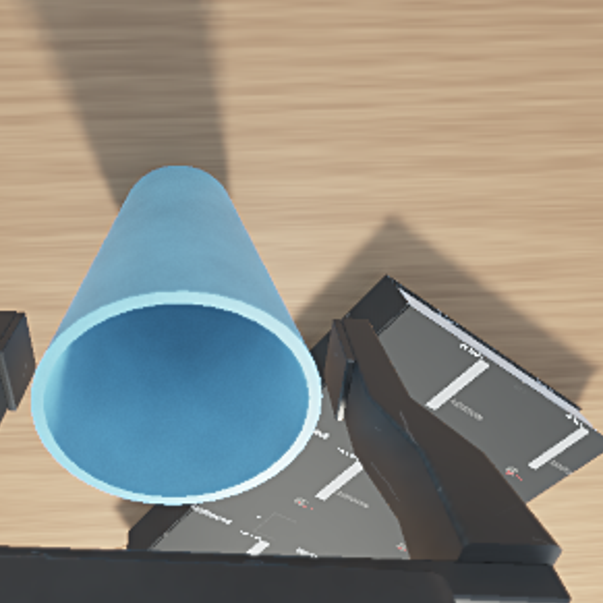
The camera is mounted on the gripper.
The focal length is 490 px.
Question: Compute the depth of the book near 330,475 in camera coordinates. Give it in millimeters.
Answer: 286 mm

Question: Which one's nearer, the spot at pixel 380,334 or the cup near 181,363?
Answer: the cup near 181,363

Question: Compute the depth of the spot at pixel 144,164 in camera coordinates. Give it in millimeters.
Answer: 192 mm

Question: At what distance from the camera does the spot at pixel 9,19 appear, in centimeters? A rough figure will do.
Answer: 15 cm

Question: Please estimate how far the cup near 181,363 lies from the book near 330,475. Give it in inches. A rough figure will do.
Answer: 6 in

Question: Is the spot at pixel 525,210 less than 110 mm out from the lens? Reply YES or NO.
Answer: NO

